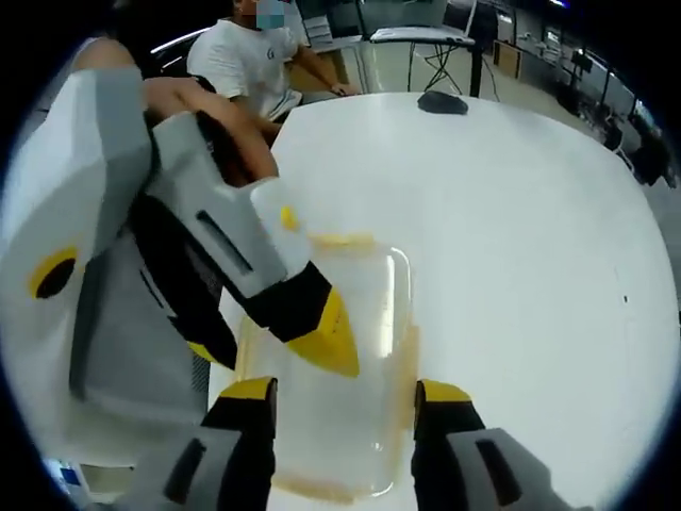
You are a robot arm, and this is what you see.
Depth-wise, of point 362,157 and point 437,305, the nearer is point 437,305.
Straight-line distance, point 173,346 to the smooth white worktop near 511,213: 44.7 cm.
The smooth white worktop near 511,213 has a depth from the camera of 21.5 cm.
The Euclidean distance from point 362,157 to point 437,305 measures 23.0 cm.
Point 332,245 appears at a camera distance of 24.4 cm.
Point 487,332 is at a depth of 17.4 cm.
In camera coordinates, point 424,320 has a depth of 19.3 cm.
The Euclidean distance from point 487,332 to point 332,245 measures 18.5 cm.
